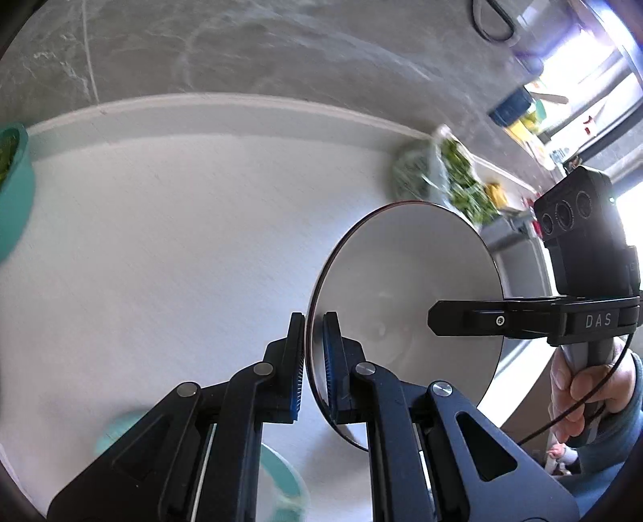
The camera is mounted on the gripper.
The z-distance from the camera to point column 345, row 283 is 13.4 cm.
In this image, the depth of point column 196, row 303 is roughly 21.8 cm.
Point column 294, row 380 is at a depth of 7.9 cm.
The depth of point column 419, row 235 is 14.4 cm.
In camera coordinates, point column 433, row 374 has a depth of 15.2 cm.
Seen from the camera, point column 411, row 256 lies at a depth of 14.9 cm.
The real-world distance between point column 294, row 380 and point column 205, row 283 is approximately 18.0 cm.
Straight-line distance, point column 433, row 374 to point column 345, row 283: 9.6 cm.
